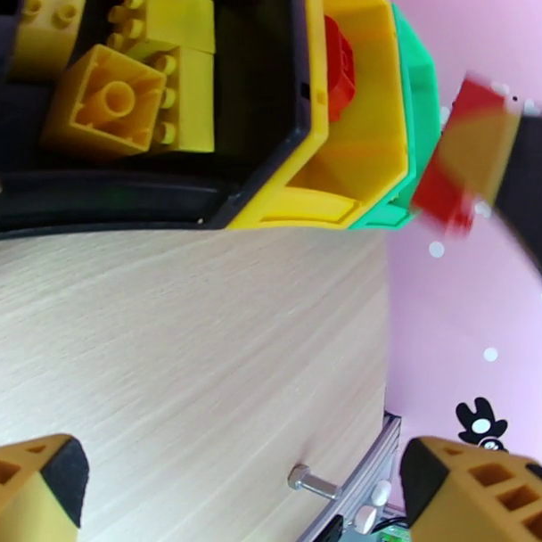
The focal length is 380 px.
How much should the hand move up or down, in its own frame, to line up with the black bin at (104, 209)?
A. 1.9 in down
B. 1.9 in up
B. 1.9 in up

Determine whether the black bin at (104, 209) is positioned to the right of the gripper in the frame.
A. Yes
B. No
B. No

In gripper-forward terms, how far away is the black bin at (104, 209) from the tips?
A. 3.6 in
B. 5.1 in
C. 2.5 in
C. 2.5 in

